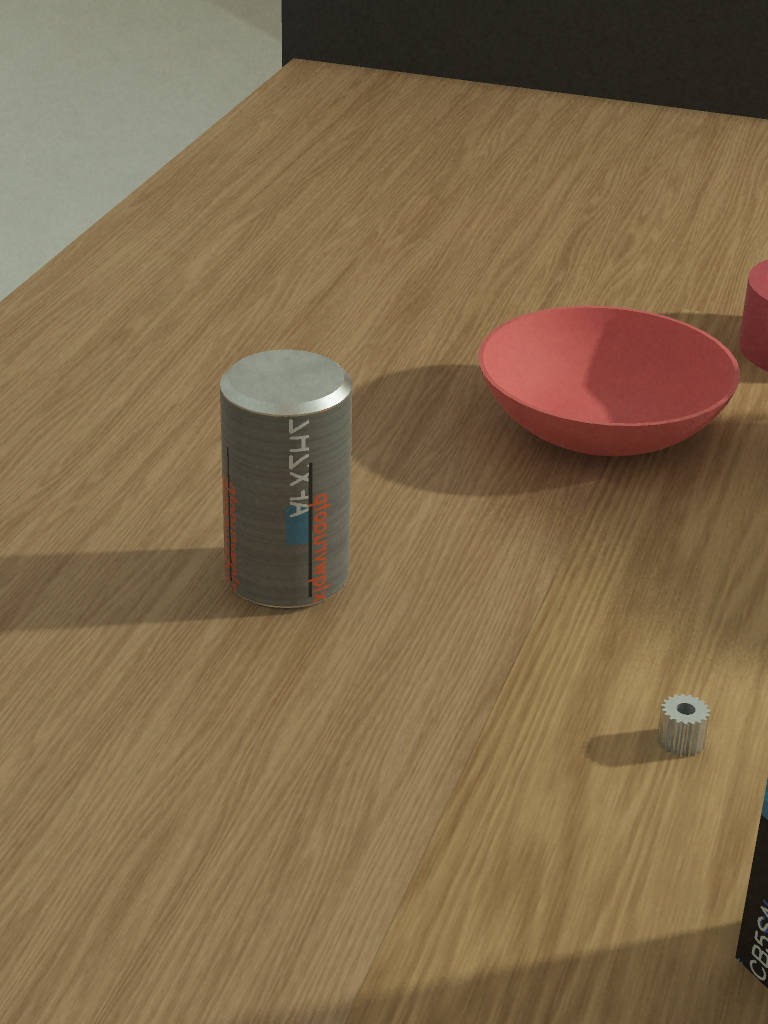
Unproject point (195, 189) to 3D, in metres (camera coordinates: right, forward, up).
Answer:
(-0.149, 1.417, 0.256)

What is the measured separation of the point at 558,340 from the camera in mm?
1145

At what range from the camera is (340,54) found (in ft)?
5.528

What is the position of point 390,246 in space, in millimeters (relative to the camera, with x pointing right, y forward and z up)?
(5, 1332, 198)

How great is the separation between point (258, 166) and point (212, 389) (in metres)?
0.387

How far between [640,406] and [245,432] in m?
0.335

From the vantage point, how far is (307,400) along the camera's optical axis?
2.854 feet

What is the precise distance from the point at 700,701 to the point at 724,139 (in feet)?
2.710

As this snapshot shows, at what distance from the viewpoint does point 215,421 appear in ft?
3.606

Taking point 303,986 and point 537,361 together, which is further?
point 537,361

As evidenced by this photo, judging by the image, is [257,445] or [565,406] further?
[565,406]

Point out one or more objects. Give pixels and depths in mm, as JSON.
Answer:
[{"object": "can", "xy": [286, 477], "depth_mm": 884}]

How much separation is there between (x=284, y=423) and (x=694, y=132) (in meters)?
0.811

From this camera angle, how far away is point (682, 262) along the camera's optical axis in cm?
132.0

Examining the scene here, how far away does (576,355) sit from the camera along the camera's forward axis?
45.13 inches

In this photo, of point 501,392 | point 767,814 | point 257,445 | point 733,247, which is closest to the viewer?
point 767,814

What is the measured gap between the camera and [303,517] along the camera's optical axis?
0.898m

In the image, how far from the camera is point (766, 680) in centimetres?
88.9
